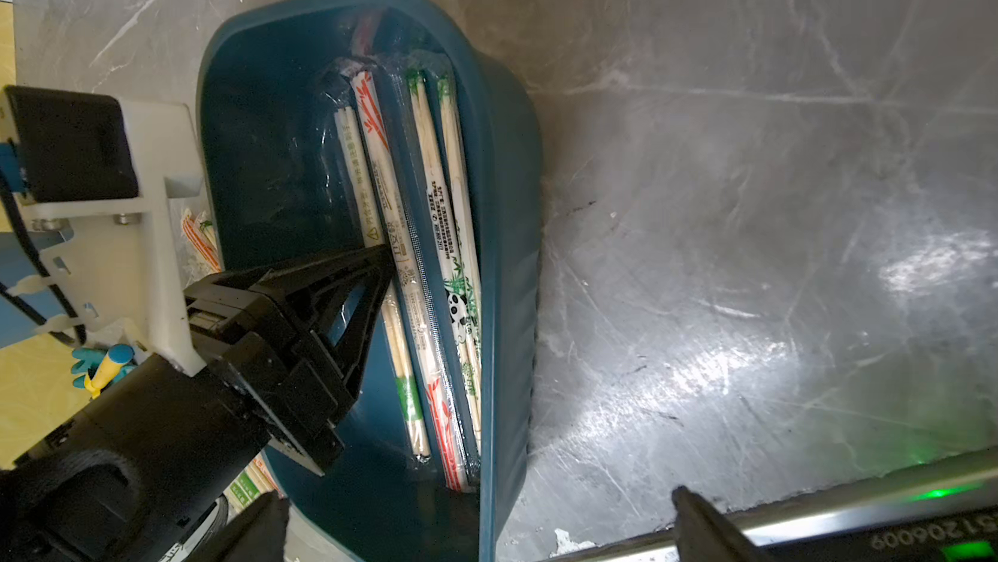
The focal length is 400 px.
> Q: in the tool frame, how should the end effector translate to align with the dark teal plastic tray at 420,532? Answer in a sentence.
Move 2.6 cm left and 13.2 cm down.
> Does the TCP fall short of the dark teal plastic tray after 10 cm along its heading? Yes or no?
No
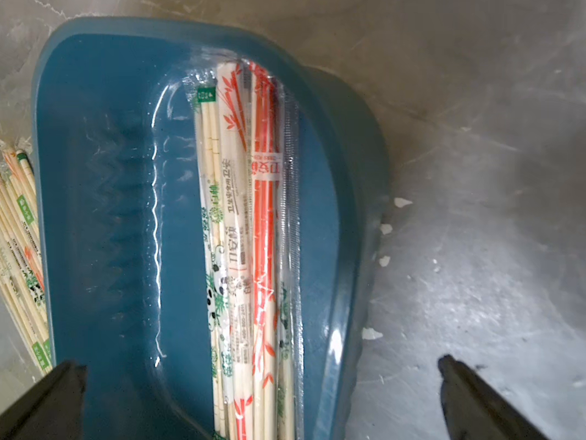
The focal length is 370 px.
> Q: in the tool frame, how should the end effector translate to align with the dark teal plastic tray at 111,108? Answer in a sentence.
Move 7.5 cm left and 2.6 cm up.
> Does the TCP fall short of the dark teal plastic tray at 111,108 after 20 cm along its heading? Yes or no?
No
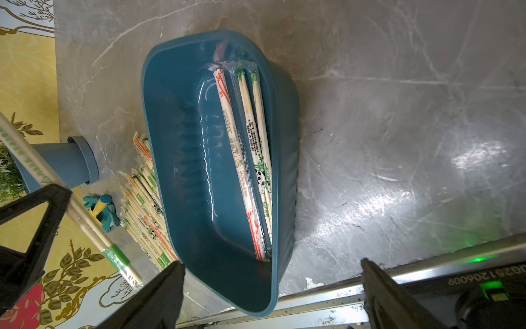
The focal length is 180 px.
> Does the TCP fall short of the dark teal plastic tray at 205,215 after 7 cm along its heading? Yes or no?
Yes
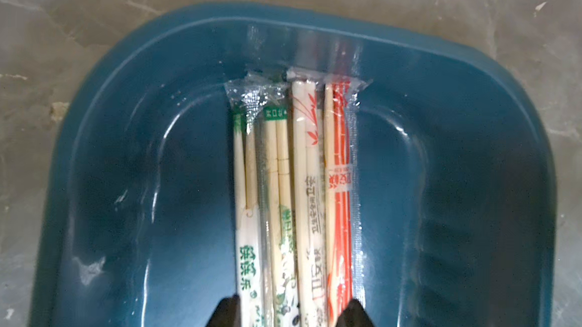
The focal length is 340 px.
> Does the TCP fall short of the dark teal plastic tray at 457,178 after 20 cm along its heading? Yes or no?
No
